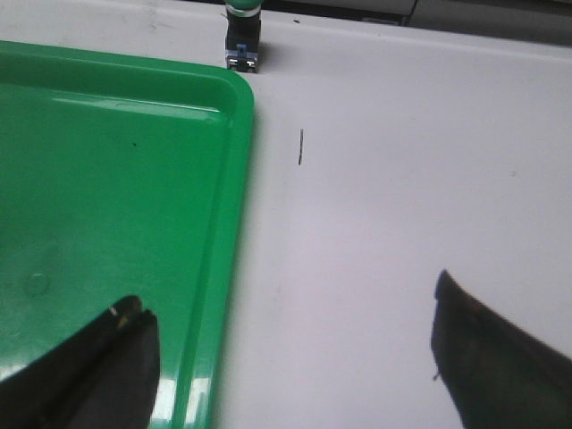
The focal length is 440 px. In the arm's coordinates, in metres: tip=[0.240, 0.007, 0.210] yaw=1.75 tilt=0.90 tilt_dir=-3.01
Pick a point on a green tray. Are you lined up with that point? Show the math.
Green tray: at (126, 149)
Going straight down, the gripper lands at: (276, 409)
Offset right in the picture ≈ -0.123 m
Offset up in the picture ≈ 0.193 m
Picture right, in the arm's axes = (cos(yaw), sin(yaw)) = (cos(1.75), sin(1.75)) = (-0.178, 0.984)
Picture up, in the arm's axes = (-sin(yaw), cos(yaw)) = (-0.984, -0.178)
Move = offset right × picture right + offset up × picture up = -0.123 × (-0.178, 0.984) + 0.193 × (-0.984, -0.178) = (-0.168, -0.155) m
New position = tip + move = (0.240, 0.007) + (-0.168, -0.155) = (0.072, -0.148) m
Length of the move = √((-0.168)² + (-0.155)²) = 0.229 m
Lined up (within 0.02 m)? 0.229 ≥ 0.02, so no
